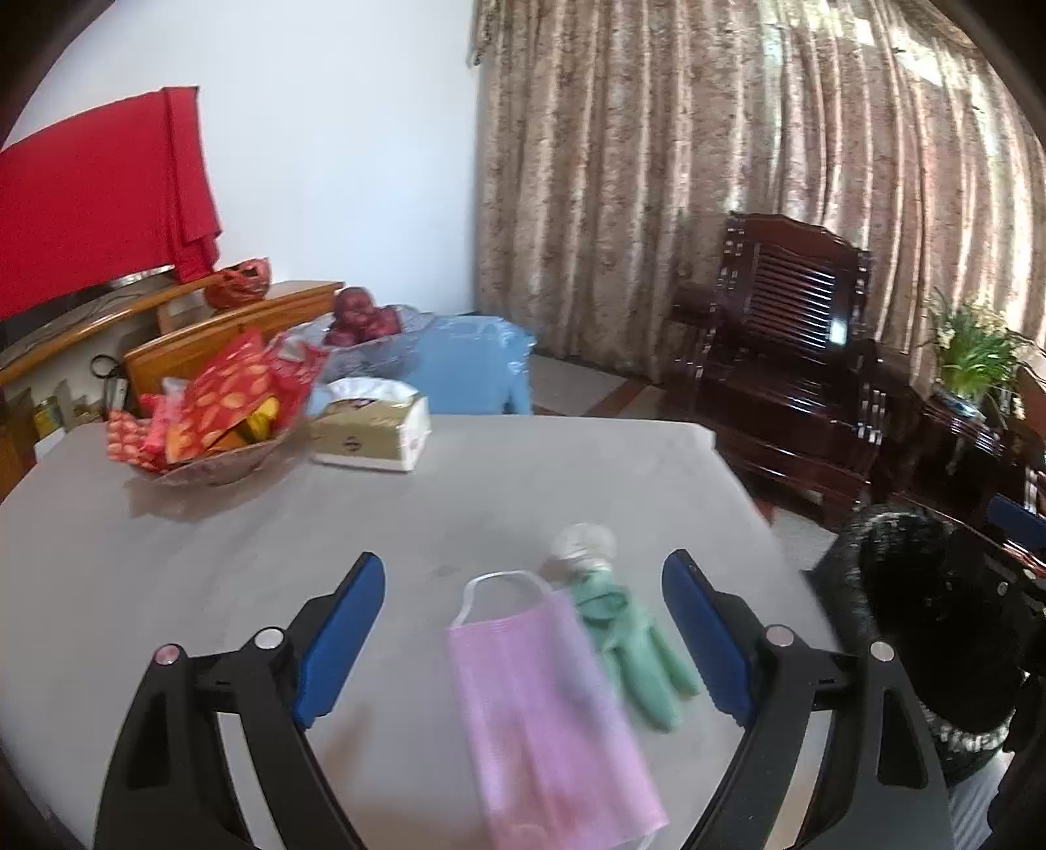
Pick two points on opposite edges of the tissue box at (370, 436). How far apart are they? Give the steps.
Physical span ≈ 7.2 cm
Endpoints: (368, 400), (372, 468)
Span in pixels = √((372 − 368)² + (468 − 400)²) = 68 px
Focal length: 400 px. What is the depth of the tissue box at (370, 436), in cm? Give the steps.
Distance = focal length × physical span / span in pixels = 400 × 7.2 / 68 = 42.4 cm
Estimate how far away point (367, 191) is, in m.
1.58
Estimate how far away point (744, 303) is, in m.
1.47
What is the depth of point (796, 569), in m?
0.30
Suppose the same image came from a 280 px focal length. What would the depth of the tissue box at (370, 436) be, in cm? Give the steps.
Distance = focal length × physical span / span in pixels = 280 × 7.2 / 68 = 29.6 cm
